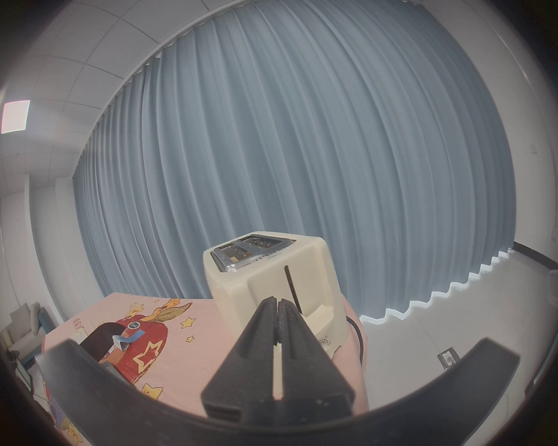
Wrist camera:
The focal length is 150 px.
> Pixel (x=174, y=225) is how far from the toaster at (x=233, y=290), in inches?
44.9
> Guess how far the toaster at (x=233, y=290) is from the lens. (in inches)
4.2
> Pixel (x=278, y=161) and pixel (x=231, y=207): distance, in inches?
14.5
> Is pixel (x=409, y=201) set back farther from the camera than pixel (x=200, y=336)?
Yes
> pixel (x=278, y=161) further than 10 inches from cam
Yes
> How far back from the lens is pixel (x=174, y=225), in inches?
38.4
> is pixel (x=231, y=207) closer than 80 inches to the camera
Yes
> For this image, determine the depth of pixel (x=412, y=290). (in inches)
29.2
